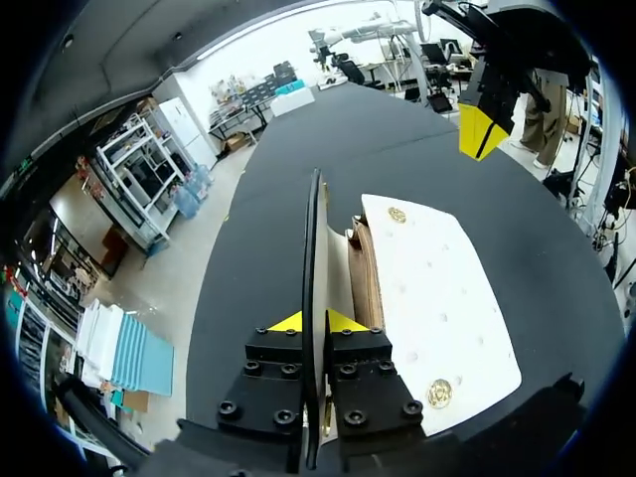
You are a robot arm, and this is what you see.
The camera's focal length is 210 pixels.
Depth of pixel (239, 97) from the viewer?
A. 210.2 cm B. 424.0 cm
B. 424.0 cm

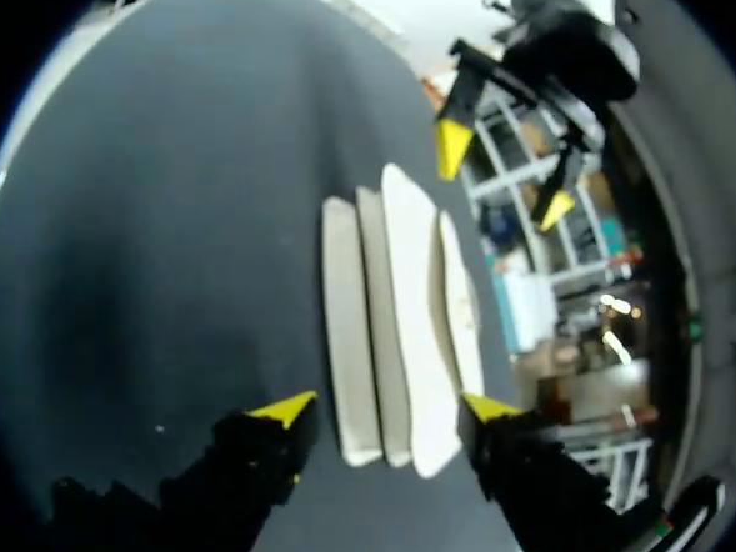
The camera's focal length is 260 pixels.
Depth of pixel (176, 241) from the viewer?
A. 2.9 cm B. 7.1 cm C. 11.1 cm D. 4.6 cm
C. 11.1 cm

